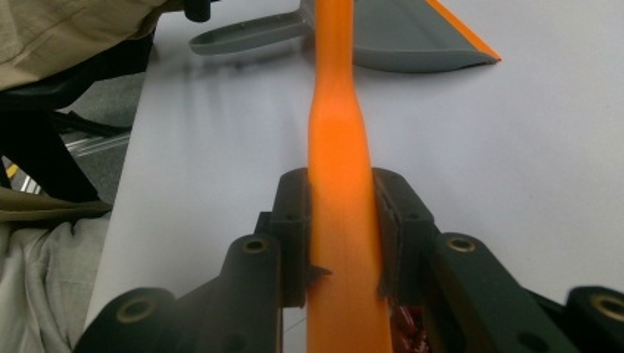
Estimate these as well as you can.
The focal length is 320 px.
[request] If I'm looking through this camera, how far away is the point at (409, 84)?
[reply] 266 mm
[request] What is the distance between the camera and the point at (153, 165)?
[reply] 249 mm
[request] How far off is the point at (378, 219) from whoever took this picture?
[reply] 89 mm
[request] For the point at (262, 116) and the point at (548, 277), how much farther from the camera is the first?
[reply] 105 mm
